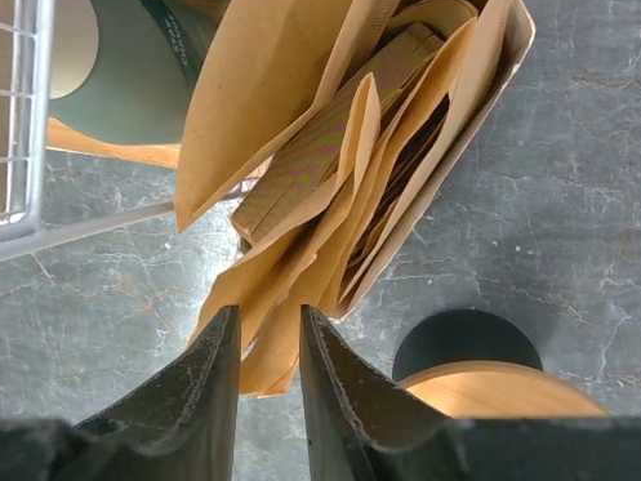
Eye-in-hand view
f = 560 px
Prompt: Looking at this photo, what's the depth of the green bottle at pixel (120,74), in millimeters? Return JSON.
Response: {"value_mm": 220}

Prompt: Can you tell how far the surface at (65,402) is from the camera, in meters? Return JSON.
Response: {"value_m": 0.423}

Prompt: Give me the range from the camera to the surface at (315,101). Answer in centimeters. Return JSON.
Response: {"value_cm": 17.3}

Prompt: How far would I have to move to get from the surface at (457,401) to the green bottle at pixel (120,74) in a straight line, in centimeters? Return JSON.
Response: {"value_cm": 18.6}

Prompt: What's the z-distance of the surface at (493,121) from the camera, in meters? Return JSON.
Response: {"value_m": 0.333}

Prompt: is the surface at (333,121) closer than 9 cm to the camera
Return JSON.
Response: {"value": false}

